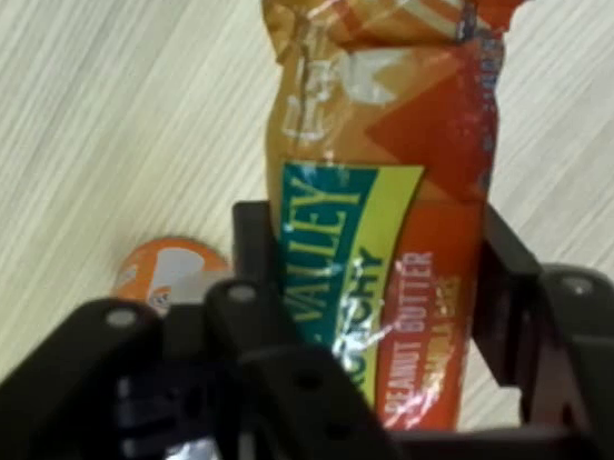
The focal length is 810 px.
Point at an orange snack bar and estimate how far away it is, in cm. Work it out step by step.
Pixel: (387, 41)
Endpoints: (267, 168), (485, 206)
Size in pixels = sqrt((485 - 267)^2 + (206 - 168)^2) = 221 px
Physical size ≈ 3.9 cm
Depth = focal length * physical size / size in pixels = 810 * 3.9 / 221 = 14.3 cm
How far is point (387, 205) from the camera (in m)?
0.142
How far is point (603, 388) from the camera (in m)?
0.093
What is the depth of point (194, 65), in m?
0.347
